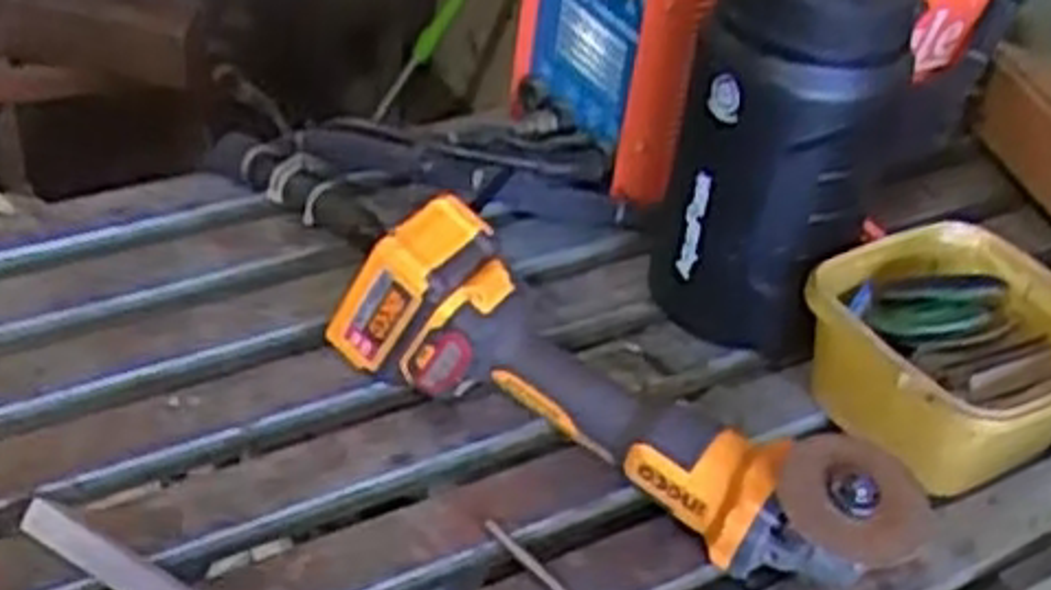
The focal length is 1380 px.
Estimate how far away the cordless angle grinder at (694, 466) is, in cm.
82.1
